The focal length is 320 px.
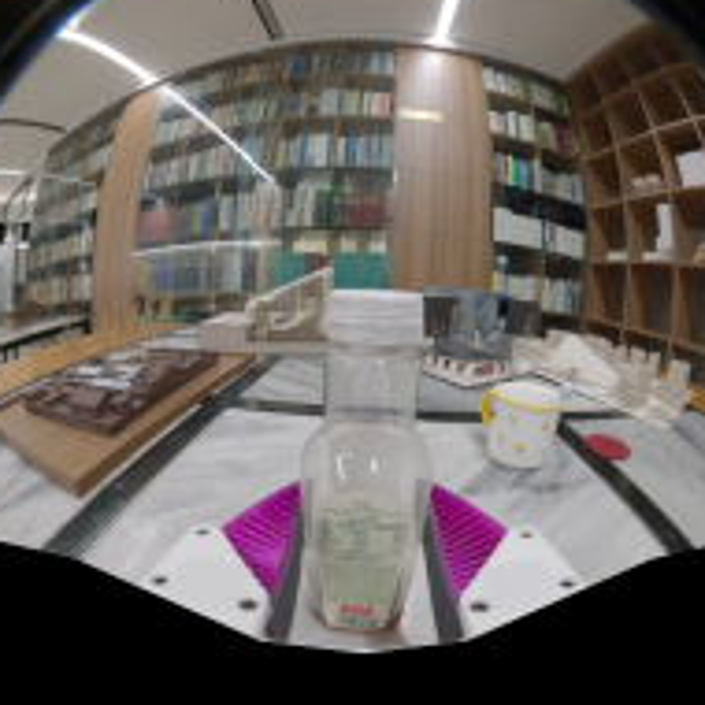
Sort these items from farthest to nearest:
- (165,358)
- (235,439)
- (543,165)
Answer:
(543,165), (165,358), (235,439)

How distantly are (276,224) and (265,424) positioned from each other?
7.060 feet

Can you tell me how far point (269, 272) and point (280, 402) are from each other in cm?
200.1

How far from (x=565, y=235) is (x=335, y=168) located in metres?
1.926

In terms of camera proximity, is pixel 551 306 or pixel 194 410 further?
pixel 551 306

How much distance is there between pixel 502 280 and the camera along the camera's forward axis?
7.335 ft

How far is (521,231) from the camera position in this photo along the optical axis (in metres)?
2.146

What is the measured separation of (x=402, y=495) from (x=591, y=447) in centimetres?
43.0

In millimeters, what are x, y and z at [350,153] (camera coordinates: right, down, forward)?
(-26, -1493, 2112)

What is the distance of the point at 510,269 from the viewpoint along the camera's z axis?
8.409ft

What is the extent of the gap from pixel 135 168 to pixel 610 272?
448.6 centimetres

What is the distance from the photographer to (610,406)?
0.539 metres

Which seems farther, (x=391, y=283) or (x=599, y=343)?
(x=391, y=283)

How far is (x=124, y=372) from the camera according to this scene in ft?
1.609

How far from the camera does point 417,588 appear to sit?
0.622 feet

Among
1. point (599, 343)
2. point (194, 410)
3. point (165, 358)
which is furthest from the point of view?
point (599, 343)

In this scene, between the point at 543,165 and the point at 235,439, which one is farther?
the point at 543,165

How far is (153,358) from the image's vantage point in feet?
1.956

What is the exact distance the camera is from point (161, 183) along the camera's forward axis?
2220mm

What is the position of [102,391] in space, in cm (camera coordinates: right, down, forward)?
(-37.7, 5.6, 37.3)

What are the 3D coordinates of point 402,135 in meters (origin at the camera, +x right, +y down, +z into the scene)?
(0.367, -1.668, 2.058)

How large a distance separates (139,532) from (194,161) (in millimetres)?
2903

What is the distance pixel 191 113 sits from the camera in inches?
81.27
